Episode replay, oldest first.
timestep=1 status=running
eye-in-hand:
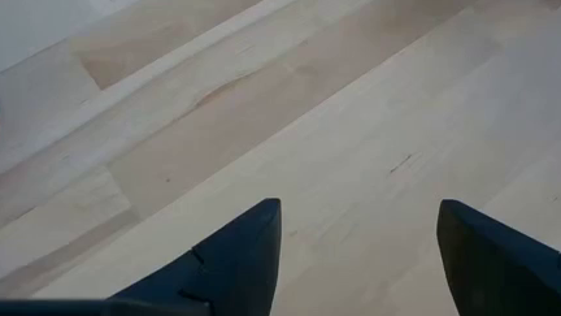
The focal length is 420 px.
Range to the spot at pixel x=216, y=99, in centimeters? The depth is 32.0 centimeters.
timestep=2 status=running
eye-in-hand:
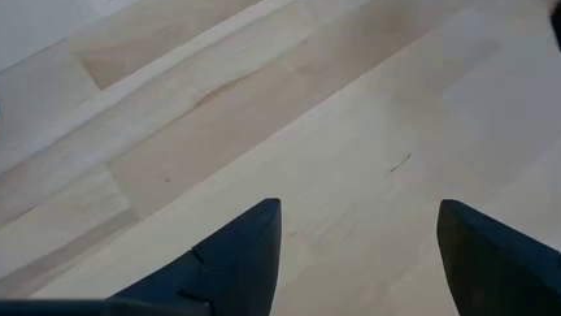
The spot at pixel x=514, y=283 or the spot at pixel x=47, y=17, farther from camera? The spot at pixel x=47, y=17, by depth.
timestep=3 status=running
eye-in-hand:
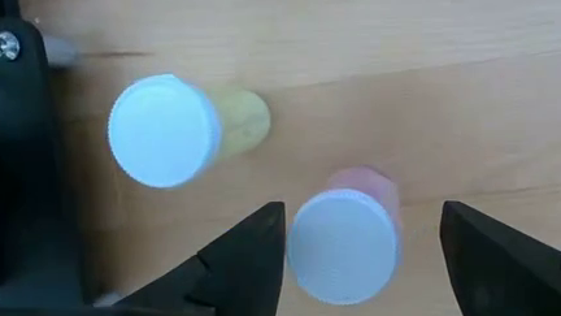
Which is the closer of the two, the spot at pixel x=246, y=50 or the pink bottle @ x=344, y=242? The pink bottle @ x=344, y=242 is the nearer one.
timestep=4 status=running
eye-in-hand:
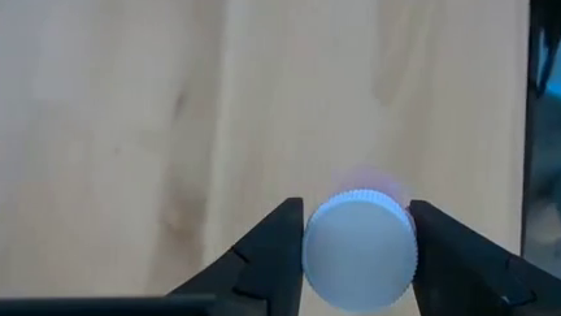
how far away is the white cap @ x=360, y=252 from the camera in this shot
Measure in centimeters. I'd estimate 9.3 centimeters.
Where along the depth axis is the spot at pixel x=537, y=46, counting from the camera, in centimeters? About 28.2 centimeters from the camera.
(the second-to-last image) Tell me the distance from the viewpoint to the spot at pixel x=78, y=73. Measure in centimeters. Looks like 18.0 centimeters.
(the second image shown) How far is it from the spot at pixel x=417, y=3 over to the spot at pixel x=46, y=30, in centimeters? That's roughly 29.0 centimeters.
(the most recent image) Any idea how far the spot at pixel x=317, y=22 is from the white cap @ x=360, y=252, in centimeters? Around 19.7 centimeters, point to point.
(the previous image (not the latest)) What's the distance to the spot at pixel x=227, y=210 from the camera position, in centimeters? Roughly 17.2 centimeters.
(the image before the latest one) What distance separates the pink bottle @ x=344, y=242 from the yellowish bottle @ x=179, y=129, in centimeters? Approximately 4.8 centimeters.
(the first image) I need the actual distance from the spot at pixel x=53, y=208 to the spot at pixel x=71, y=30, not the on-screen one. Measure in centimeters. Around 12.9 centimeters.
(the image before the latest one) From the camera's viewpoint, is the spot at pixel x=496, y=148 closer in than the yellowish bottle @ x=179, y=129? no
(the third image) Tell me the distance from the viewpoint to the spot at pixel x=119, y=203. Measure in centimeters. 18.4 centimeters, roughly.
